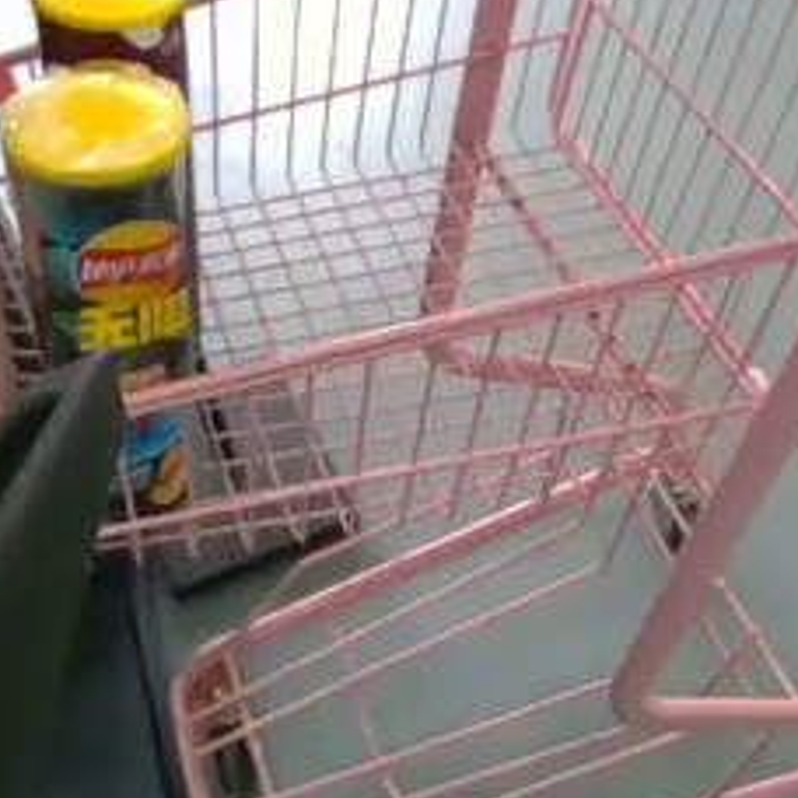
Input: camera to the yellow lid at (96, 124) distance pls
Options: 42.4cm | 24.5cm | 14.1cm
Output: 42.4cm
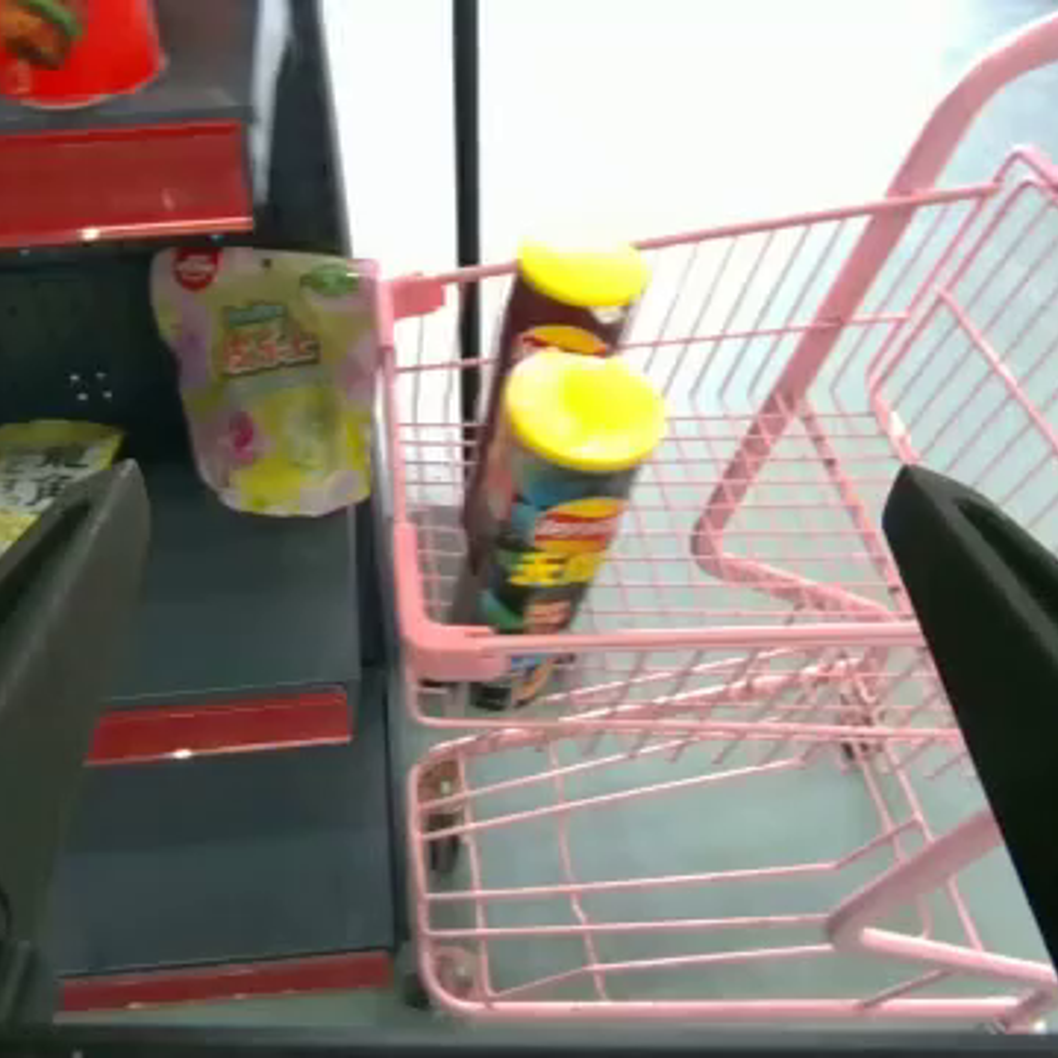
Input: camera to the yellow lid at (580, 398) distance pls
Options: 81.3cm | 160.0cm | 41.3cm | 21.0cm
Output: 41.3cm
